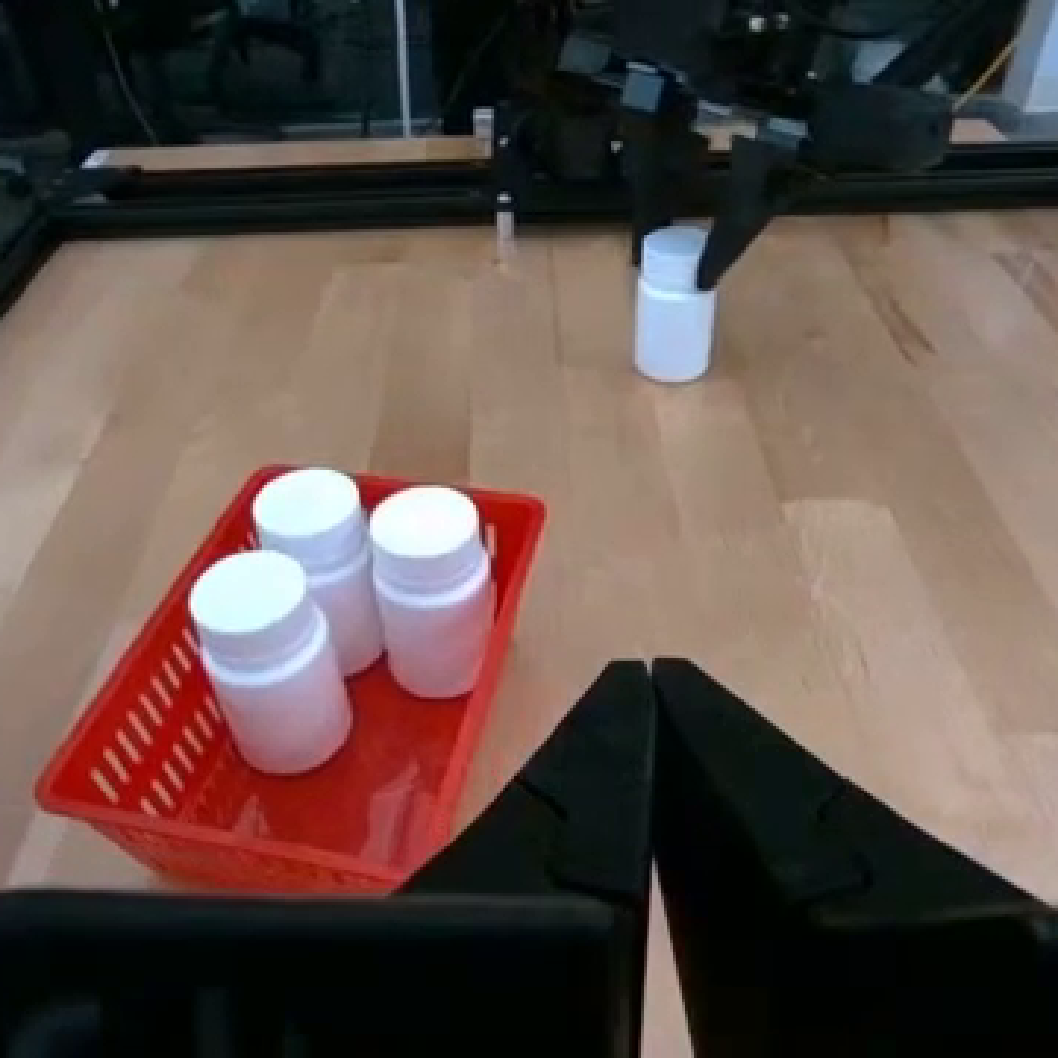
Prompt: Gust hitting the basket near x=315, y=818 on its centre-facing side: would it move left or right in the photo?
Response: left

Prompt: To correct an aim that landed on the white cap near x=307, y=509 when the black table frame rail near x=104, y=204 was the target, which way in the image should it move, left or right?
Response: left

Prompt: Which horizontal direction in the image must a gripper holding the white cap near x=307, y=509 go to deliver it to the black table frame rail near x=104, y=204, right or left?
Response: left

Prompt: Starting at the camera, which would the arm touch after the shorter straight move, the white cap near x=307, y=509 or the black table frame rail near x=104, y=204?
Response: the white cap

